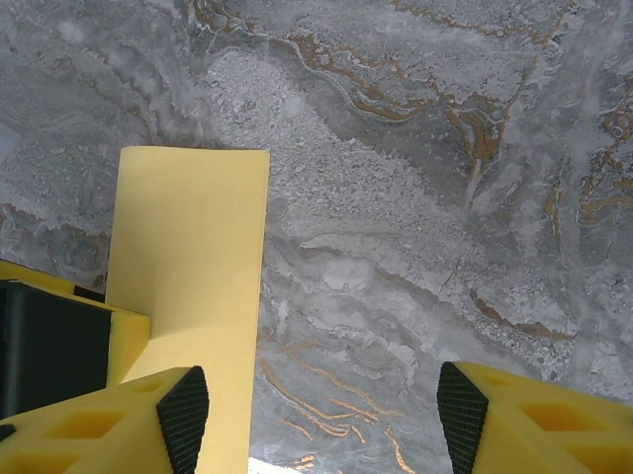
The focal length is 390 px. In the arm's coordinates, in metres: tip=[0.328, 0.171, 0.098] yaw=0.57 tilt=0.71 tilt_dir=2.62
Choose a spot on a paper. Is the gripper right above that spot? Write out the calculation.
Paper: at (193, 247)
Going straight down, the gripper lands at: (392, 347)
Offset right in the picture ~ -0.106 m
Offset up in the picture ~ 0.051 m
Picture right, in the arm's axes = (cos(yaw), sin(yaw)) = (cos(0.57), sin(0.57)) = (0.842, 0.540)
Picture up, in the arm's axes = (-sin(yaw), cos(yaw)) = (-0.540, 0.842)
Move = offset right * picture right + offset up * picture up = -0.106 * (0.842, 0.540) + 0.051 * (-0.540, 0.842) = (-0.117, -0.014) m
New position = tip + move = (0.328, 0.171) + (-0.117, -0.014) = (0.211, 0.157) m
Distance to move = sqrt((-0.117)**2 + (-0.014)**2) = 0.118 m
Lined up (within 0.02 m)? 0.118 >= 0.02, so no
